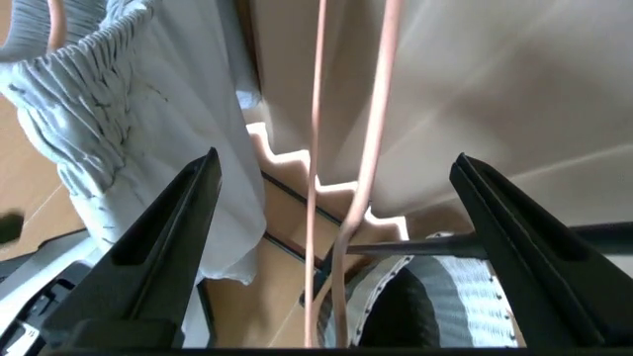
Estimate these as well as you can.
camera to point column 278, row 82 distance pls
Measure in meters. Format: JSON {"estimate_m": 0.721}
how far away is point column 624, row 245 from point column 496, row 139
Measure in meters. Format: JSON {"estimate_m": 0.260}
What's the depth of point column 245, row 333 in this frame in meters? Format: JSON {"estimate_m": 0.960}
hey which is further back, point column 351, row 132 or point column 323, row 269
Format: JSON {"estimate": "point column 323, row 269"}
